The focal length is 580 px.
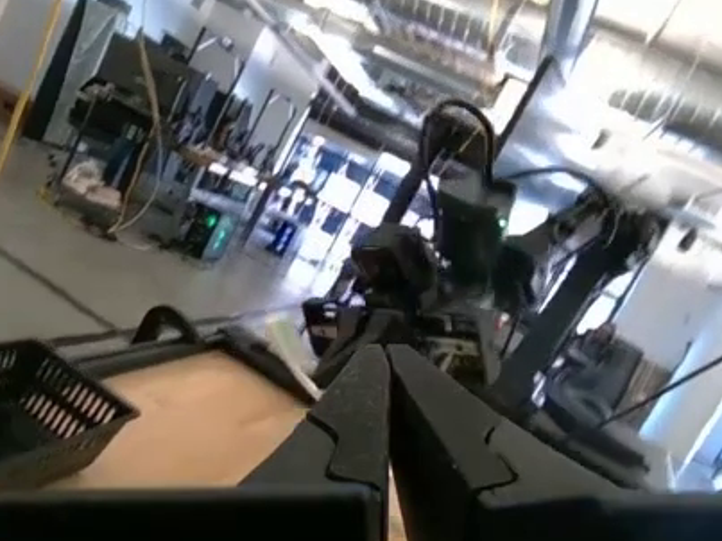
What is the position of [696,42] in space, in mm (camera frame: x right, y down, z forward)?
(1925, -1319, 3421)

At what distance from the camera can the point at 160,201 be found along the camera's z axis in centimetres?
468.0

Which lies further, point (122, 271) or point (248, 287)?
point (248, 287)

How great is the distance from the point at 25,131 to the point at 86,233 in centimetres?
200.5

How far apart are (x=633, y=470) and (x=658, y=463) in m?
0.168

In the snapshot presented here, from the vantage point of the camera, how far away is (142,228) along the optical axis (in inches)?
183.13

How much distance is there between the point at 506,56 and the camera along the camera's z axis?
408.5cm

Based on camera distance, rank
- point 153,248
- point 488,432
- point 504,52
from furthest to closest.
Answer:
point 153,248 > point 504,52 > point 488,432

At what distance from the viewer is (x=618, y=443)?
1.088m

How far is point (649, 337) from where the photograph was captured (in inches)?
183.46

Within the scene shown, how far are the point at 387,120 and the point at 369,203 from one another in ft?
2.427

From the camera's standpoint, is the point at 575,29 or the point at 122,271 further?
the point at 122,271

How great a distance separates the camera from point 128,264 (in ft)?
12.721

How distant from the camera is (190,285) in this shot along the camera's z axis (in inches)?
164.41

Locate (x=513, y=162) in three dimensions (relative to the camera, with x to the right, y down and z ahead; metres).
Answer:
(0.306, -0.220, 1.193)

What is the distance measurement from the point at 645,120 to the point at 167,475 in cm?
391.3

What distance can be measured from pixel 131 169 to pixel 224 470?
14.567 ft

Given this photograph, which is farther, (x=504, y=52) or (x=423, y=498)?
(x=504, y=52)

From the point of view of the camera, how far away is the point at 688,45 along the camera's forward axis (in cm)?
347.6

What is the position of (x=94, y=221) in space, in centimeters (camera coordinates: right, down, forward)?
(-206.6, -38.0, 435.2)

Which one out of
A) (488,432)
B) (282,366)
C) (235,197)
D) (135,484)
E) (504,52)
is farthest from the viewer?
(235,197)

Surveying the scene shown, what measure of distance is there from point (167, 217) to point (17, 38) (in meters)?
2.533

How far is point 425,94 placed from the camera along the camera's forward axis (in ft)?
16.263
